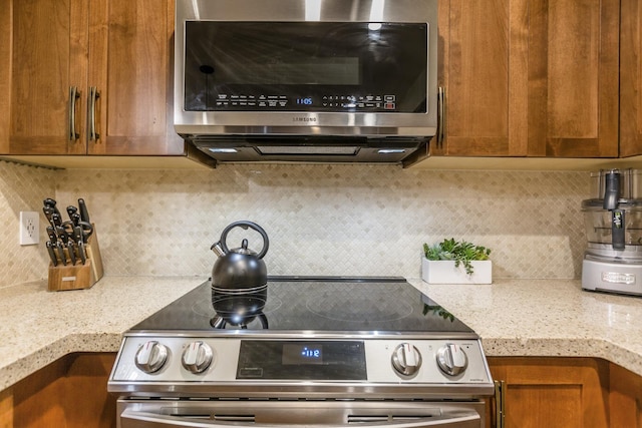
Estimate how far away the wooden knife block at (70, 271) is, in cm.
124.0
